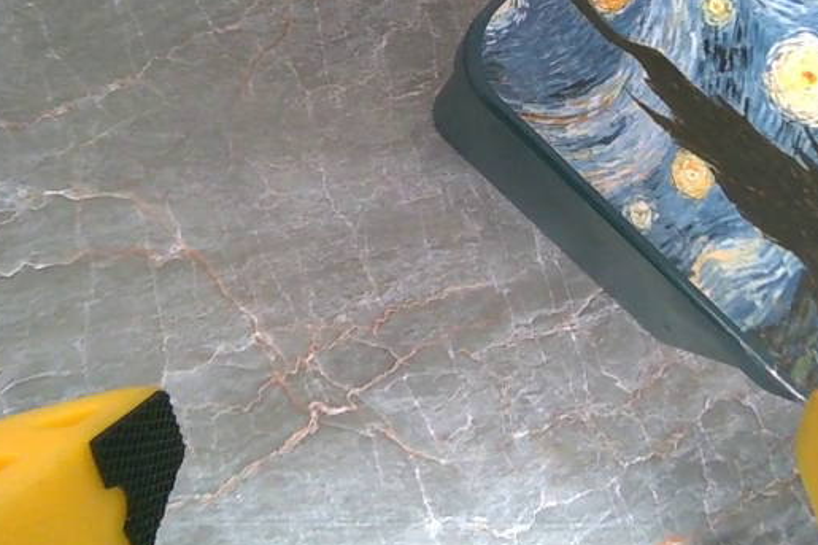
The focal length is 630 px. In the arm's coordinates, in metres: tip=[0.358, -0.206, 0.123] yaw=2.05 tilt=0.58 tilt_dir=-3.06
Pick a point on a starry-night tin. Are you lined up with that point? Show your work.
Starry-night tin: pixel (756, 73)
Where the gripper would land: (404, 323)
Gap right in the image ~ 0.076 m
Gap up in the image ~ 0.065 m
Image right, in the arm's axes = (cos(yaw), sin(yaw)) = (cos(2.05), sin(2.05)) = (-0.461, 0.887)
Image up, in the arm's axes = (-sin(yaw), cos(yaw)) = (-0.887, -0.461)
Move = gap right * image right + gap up * image up = 0.076 * (-0.461, 0.887) + 0.065 * (-0.887, -0.461) = (-0.093, 0.037) m
New position = tip + move = (0.358, -0.206) + (-0.093, 0.037) = (0.265, -0.169) m
Length of the move = sqrt((-0.093)**2 + 0.037**2) = 0.100 m
Lined up (within 0.02 m)? 0.100 >= 0.02, so no
